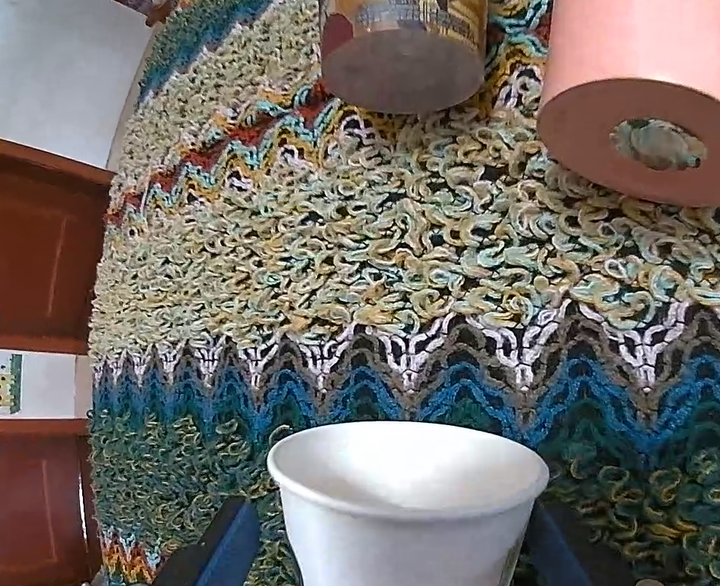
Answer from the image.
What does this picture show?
A white cup sits between two dark gripper fingers, with a colorful looped-yarn textile behind it and a pink cylinder and a printed container near the top.
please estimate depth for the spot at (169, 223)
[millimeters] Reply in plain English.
The camera sees the spot at (169, 223) at a depth of 279 mm.
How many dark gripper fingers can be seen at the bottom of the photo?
Two fingers
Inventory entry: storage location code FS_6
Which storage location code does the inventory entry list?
The storage location code is FS_6.
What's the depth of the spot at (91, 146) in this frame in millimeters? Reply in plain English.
The spot at (91, 146) has a depth from the camera of 1892 mm.
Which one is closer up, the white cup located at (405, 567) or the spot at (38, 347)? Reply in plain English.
Of the spot at (38, 347) and the white cup located at (405, 567), the one nearer the lens is the white cup located at (405, 567).
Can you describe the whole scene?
A thick, multicolored textile with zigzag bands fills most of the view, and a white cup is at the bottom between the gripper's fingers. A round container with a printed label and a pink cylindrical object are at the top. Reddish-brown panels and white surfaces appear along the left side.
